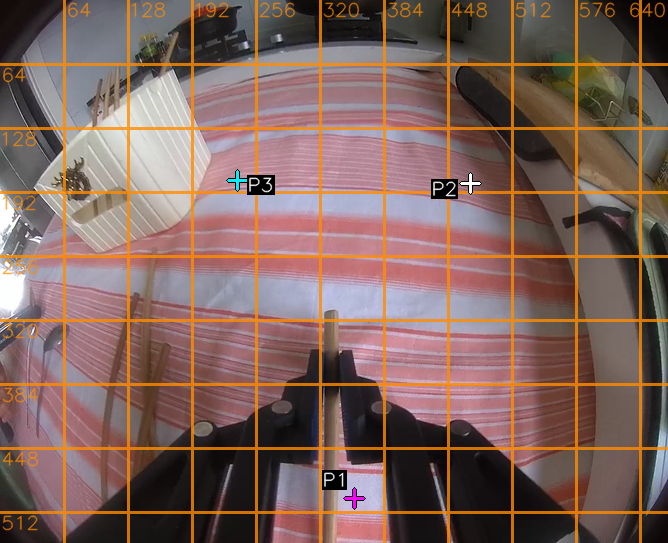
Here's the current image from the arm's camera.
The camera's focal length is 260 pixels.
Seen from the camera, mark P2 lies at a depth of 19.2cm.
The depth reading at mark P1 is 10.1cm.
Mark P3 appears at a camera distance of 21.2cm.
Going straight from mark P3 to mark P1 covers 25.7cm.
